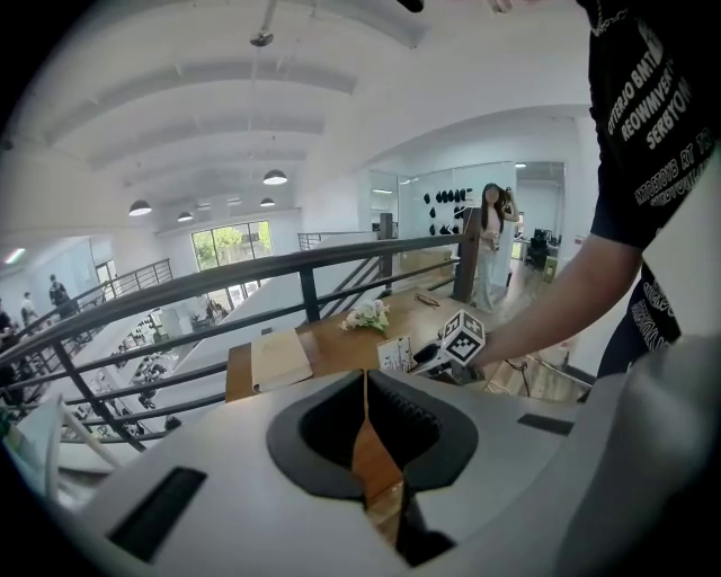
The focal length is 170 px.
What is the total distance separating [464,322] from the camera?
30.3 centimetres

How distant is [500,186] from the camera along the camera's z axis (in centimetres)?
234.9

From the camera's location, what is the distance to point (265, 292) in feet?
6.474

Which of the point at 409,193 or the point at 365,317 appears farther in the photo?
the point at 409,193

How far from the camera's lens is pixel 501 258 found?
8.909 feet

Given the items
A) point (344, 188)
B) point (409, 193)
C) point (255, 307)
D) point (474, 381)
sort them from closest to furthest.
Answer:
point (474, 381) < point (255, 307) < point (344, 188) < point (409, 193)

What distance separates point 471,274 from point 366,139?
268.5 centimetres

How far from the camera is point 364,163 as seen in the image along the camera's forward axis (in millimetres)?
2682

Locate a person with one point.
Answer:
(492, 241)

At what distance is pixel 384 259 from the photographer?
2753 millimetres

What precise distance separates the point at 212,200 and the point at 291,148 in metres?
3.093

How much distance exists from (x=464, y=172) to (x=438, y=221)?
1.224 meters

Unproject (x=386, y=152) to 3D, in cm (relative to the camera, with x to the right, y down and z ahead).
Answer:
(37.8, -208.7, 222.0)

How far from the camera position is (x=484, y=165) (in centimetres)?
243.9

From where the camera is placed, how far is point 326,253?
729 millimetres

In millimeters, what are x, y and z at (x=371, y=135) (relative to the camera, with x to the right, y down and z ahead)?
(141, -2473, 2231)

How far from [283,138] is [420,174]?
3.552 m

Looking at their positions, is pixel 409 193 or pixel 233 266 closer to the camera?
pixel 233 266
